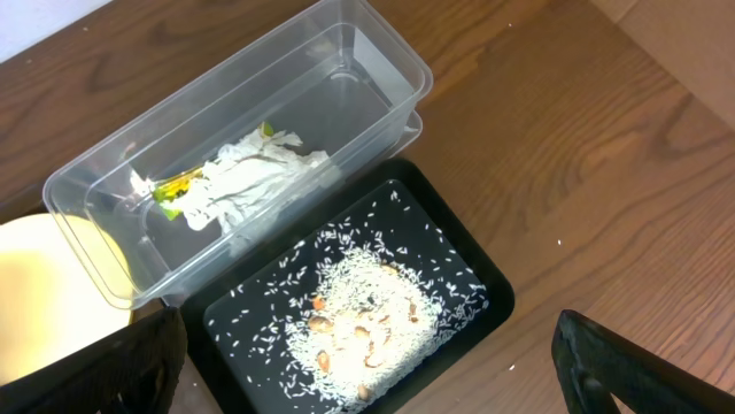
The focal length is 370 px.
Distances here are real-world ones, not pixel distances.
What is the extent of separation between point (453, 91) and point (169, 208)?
34.0 centimetres

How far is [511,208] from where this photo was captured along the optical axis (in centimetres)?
41.0

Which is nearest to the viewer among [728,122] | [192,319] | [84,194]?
[84,194]

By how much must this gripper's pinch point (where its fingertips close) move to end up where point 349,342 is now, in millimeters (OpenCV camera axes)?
(-14, 100, 272)

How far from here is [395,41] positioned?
0.342m

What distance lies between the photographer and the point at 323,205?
1.278 ft

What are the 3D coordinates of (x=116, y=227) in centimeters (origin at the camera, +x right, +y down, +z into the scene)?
(-23.5, 2.0, 35.0)

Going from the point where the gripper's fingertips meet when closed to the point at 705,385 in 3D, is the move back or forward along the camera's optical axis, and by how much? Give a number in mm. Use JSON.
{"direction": "back", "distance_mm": 35}

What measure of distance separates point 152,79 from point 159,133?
0.147 meters

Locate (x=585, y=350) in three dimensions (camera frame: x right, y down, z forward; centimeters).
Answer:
(4.8, 3.2, 8.1)

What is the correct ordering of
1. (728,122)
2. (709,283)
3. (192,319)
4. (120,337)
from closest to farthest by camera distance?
(120,337)
(192,319)
(709,283)
(728,122)

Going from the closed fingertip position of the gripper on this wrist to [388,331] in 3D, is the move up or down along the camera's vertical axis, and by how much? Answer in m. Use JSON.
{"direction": "down", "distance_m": 0.091}

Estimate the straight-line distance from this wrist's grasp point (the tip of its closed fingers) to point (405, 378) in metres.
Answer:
0.300

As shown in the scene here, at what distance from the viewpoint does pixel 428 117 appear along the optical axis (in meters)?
0.434

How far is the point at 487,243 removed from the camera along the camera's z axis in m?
0.400

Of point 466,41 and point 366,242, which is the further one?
point 466,41

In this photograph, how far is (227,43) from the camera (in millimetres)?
453

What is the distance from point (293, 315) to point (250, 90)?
23.0cm

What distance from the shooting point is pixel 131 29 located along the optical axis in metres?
0.453

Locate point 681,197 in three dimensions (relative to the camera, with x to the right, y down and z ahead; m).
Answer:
(0.360, -0.009, 0.418)

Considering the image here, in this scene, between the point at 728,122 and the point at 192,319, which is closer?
the point at 192,319

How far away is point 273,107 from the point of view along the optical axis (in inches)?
16.41

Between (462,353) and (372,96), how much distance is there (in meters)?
0.294

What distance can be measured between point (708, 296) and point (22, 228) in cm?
71.8

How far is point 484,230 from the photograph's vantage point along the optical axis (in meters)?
0.403

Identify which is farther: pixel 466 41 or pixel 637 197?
pixel 466 41

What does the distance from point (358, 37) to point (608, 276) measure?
36.4 cm
